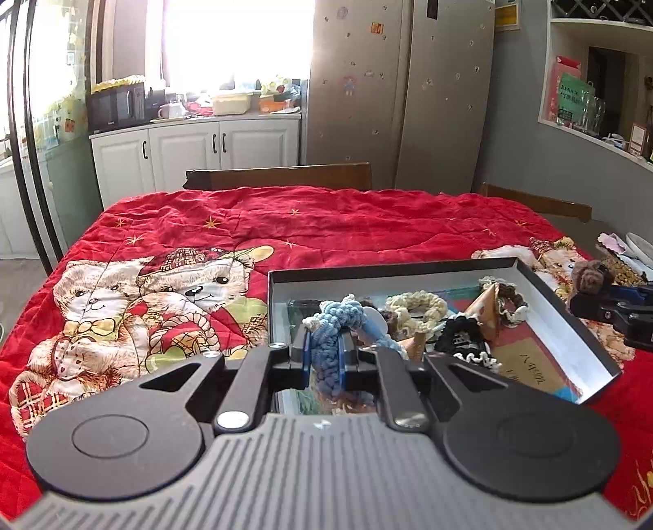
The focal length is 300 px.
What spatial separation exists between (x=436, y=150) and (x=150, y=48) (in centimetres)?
195.5

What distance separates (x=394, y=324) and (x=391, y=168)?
126.3 centimetres

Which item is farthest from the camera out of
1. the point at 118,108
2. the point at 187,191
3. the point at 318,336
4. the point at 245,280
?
the point at 118,108

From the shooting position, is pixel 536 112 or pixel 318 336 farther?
pixel 536 112

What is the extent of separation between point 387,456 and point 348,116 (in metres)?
1.368

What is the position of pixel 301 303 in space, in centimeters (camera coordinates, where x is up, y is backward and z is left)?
(-4.3, -29.3, 2.2)

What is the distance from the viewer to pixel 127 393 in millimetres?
62

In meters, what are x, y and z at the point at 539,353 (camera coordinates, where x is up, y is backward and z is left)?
(-0.097, -0.243, -0.222)

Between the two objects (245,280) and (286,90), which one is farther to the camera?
(286,90)

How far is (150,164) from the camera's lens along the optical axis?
1.538 metres

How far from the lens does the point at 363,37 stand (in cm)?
104.0

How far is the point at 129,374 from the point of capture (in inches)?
8.24

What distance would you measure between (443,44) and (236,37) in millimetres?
1344

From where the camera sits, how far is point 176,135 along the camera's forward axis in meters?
1.483

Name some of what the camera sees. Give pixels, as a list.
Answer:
- blue knitted ring [333, 326]

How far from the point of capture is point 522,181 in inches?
45.57

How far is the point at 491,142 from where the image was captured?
132.6 cm

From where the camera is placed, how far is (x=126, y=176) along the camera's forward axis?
1549mm
